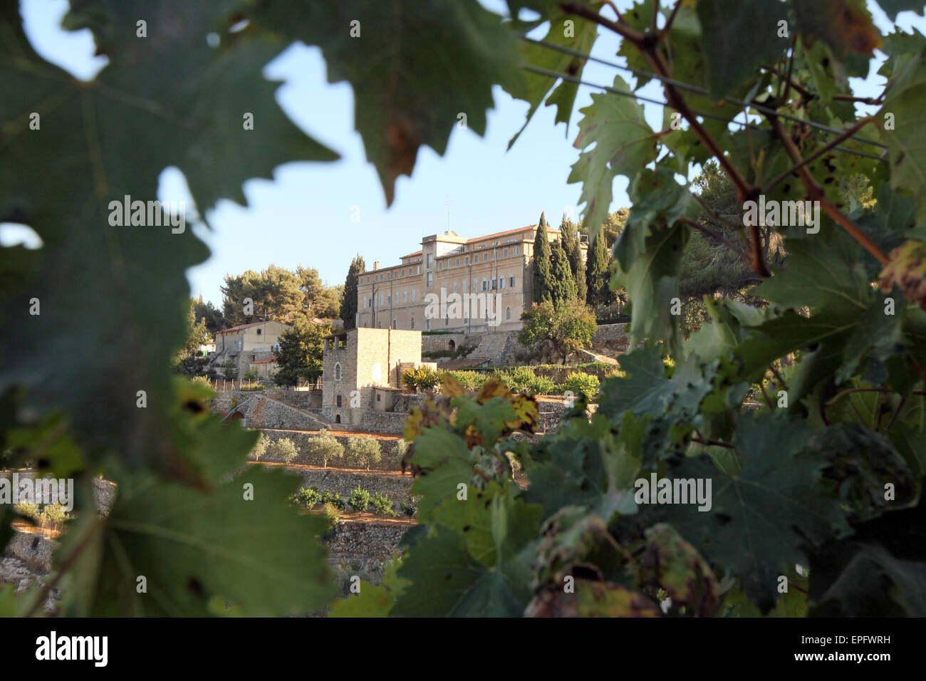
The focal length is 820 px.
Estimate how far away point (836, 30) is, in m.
0.741
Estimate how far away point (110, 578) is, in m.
0.717
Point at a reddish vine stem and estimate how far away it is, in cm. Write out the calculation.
Position in the image: (820, 194)
Edges: (767, 117), (882, 263)
Size in the image = sqrt((882 - 767)**2 + (263 - 117)**2) = 186 px
Physical size ~ 18.0 cm
Depth = focal length * physical size / size in the image = 820 * 18.0 / 186 = 79.4 cm
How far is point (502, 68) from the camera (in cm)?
71.4
